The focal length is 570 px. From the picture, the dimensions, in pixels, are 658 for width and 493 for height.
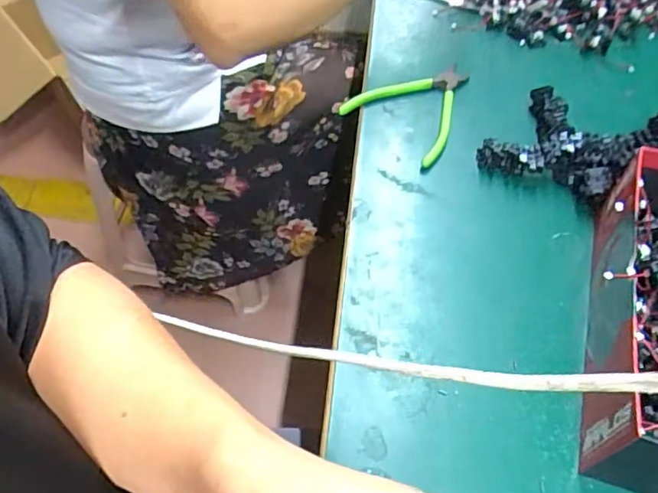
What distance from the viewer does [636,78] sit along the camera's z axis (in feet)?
2.020

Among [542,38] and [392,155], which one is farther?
[542,38]

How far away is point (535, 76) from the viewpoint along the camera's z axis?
607 mm

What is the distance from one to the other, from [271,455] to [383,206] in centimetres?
30.6

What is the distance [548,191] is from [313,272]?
2.217 feet

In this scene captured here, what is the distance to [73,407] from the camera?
302 mm

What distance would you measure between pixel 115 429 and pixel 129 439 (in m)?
0.011

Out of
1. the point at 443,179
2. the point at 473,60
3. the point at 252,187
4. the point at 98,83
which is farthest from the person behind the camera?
the point at 252,187

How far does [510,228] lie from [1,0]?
1403 millimetres

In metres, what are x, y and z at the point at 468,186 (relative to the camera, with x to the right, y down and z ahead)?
(0.130, -0.056, 0.532)

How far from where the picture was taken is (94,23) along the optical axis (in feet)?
2.275

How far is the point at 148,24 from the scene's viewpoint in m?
0.697

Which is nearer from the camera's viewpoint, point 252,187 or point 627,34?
point 627,34

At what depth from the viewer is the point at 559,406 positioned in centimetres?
41.4

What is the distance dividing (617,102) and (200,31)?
0.440 metres

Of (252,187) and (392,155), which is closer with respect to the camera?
(392,155)

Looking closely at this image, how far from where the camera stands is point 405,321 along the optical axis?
1.495 feet

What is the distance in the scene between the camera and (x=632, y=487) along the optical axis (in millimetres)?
386

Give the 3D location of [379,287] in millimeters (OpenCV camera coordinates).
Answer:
(41, 34, 469)

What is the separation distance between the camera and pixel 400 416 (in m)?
0.412

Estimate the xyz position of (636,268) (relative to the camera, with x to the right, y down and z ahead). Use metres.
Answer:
(0.210, 0.015, 0.390)

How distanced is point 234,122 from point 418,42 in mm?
294

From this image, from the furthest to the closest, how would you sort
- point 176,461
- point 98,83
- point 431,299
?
1. point 98,83
2. point 431,299
3. point 176,461
